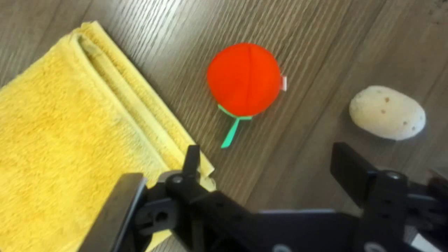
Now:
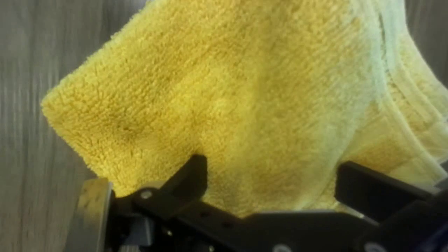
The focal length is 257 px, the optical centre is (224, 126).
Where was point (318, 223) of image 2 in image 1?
on the gripper
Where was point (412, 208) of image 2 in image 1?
on the gripper
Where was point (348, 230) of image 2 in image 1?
on the gripper
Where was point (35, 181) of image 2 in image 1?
out of view
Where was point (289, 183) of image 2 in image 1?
out of view
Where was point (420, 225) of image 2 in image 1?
on the gripper
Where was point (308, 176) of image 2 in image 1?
out of view
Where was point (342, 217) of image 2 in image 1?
on the gripper
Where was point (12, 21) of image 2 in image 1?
out of view
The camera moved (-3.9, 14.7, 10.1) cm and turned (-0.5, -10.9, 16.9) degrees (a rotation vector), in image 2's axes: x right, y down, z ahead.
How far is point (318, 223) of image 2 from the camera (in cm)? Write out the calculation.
Same point in image 1: it moves with the camera, so can't triangulate
Depth by eye ≈ 8.4 cm
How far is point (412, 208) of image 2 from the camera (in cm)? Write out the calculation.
Same point in image 1: it moves with the camera, so can't triangulate
Depth by eye ≈ 8.6 cm
